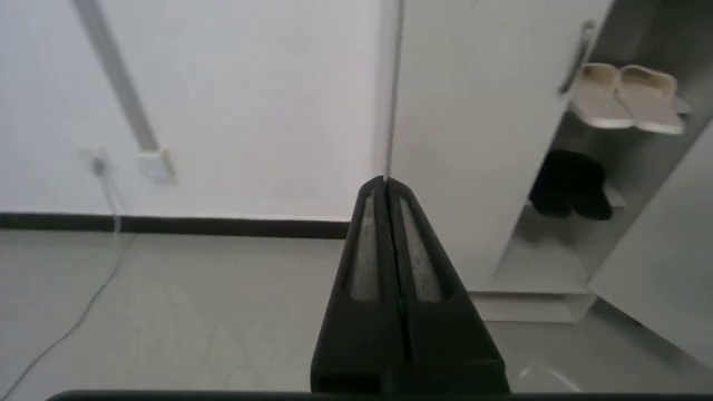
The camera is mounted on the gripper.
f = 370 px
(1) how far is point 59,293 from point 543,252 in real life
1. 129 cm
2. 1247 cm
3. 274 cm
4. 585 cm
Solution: 1
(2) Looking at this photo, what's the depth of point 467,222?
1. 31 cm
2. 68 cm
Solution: 2
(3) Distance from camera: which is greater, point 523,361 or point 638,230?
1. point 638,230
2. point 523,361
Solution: 2
